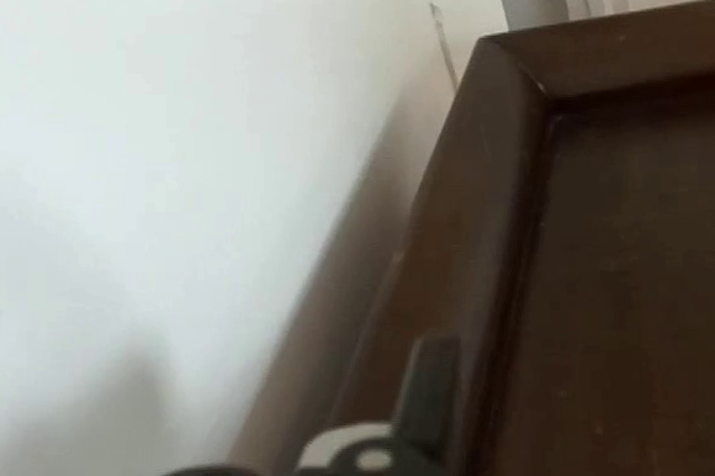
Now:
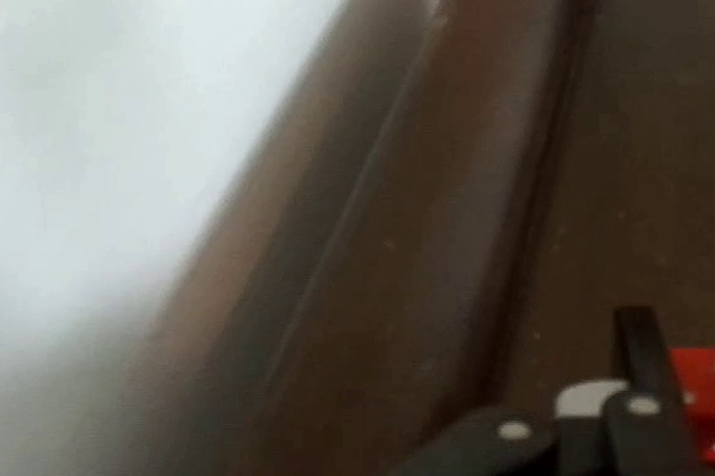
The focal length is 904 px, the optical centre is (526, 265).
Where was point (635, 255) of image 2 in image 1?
[576, 429]
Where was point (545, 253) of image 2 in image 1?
[503, 437]
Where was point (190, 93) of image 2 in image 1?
[199, 355]
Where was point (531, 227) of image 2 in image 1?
[491, 416]
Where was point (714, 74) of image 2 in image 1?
[637, 259]
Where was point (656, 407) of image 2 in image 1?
on the gripper
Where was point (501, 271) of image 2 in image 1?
[463, 460]
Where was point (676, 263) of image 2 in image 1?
[609, 430]
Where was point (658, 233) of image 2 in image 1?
[595, 406]
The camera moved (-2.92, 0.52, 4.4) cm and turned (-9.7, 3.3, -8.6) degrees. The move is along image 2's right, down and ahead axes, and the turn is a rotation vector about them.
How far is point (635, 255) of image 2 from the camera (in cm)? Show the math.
In image 1: (576, 429)
Lens distortion: small
Corrected for the turn = (576, 429) rotated by (9.7, -3.3, 8.6) degrees = (510, 276)
Shift in x = 510 - 635 = -125 px
Pixels from centre = 510 - 526 = -16 px
Depth = (focal length * move right - pixels from centre * move ahead) / shift = (904 * (-2.92) - (-16) * 4.4) / (-125) = (-2639.68 - (-70.4)) / (-125) = -2569.28 / (-125) = 20.6 cm
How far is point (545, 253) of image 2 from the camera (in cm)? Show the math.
In image 1: (503, 437)
Lens distortion: small
Corrected for the turn = (503, 437) rotated by (9.7, -3.3, 8.6) degrees = (438, 274)
Shift in x = 438 - 545 = -107 px
Pixels from centre = 438 - 526 = -88 px
Depth = (focal length * move right - pixels from centre * move ahead) / shift = (904 * (-2.92) - (-88) * 4.4) / (-107) = (-2639.68 - (-387.2)) / (-107) = -2252.48 / (-107) = 21.1 cm
